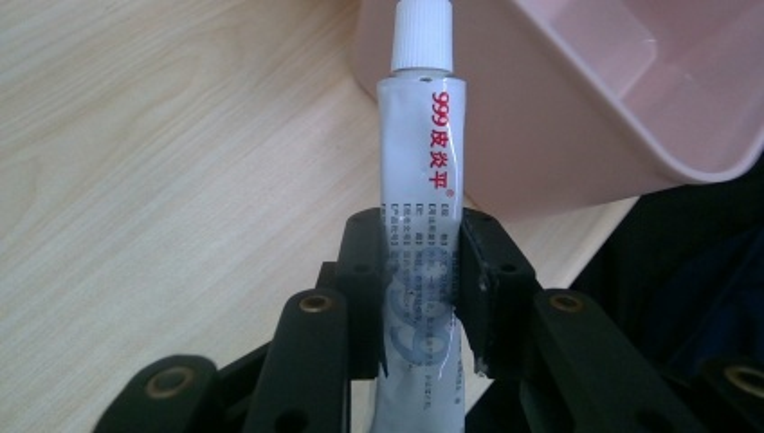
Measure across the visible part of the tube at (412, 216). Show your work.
Actual size ≈ 1.8 cm
Opposite edges: (382, 216), (460, 216)
Apparent size = 460 - 382 = 78 px
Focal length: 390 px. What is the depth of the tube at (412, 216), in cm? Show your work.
Distance from the camera = focal length * actual size / apparent size = 390 * 1.8 / 78 = 9.0 cm
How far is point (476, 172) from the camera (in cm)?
20.9
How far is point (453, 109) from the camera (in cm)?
9.0
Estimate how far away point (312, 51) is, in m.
0.233
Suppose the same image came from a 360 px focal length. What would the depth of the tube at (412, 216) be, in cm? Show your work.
Distance from the camera = focal length * actual size / apparent size = 360 * 1.8 / 78 = 8.3 cm
